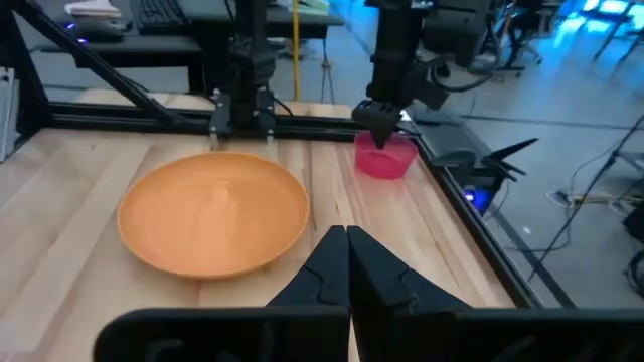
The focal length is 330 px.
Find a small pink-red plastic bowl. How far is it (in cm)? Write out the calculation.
Location: (385, 162)
Endpoints: (355, 153), (414, 157)
Span in the image = sqrt((414 - 355)^2 + (157 - 153)^2) = 59 px
Physical span ≈ 10.7 cm
Distance = focal length * physical span / span in the image = 330 * 10.7 / 59 = 59.8 cm
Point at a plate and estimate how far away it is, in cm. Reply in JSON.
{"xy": [213, 212], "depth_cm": 46.7}
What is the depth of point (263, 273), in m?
0.40
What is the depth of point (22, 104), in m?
0.55
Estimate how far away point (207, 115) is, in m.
0.67
